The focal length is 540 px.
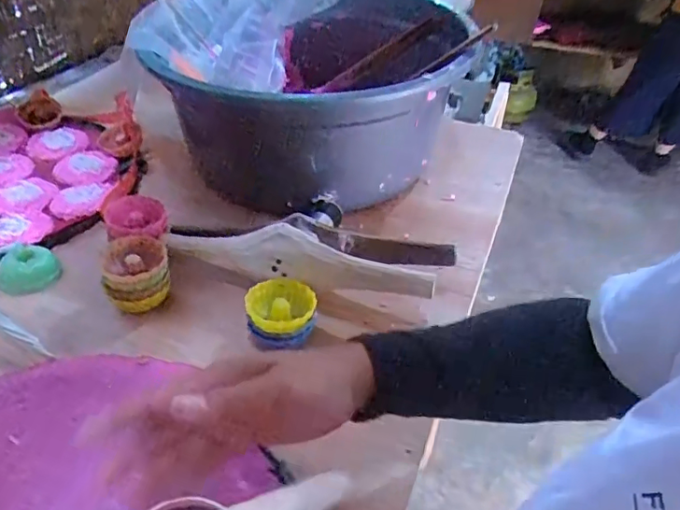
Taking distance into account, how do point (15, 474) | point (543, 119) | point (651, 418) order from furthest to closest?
point (543, 119), point (15, 474), point (651, 418)

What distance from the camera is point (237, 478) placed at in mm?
381

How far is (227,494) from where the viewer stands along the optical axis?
1.224 ft

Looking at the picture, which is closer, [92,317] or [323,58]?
[92,317]

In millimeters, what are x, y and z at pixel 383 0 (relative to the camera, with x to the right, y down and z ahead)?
(57, -336, 715)

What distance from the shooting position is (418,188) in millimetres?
713

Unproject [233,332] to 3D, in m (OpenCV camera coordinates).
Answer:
(-0.101, 0.072, 0.505)

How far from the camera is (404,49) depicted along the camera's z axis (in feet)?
2.526

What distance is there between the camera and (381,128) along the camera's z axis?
58.4 cm

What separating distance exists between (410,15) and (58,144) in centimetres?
51.1

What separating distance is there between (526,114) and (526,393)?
2.237 m

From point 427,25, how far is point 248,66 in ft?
0.804

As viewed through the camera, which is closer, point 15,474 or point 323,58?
point 15,474

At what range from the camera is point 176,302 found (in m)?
0.517

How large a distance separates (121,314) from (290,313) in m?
0.169

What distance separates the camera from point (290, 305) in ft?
1.584

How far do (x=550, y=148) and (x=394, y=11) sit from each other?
6.198ft

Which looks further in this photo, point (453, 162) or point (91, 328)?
point (453, 162)

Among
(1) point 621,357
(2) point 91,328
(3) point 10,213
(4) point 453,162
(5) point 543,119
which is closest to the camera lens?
(1) point 621,357

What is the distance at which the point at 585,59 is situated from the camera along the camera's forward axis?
8.046ft

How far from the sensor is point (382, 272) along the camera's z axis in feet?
1.593

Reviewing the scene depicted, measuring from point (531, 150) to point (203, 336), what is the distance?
7.095 ft

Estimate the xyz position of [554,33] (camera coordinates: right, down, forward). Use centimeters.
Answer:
(91.0, -94.5, 234.1)
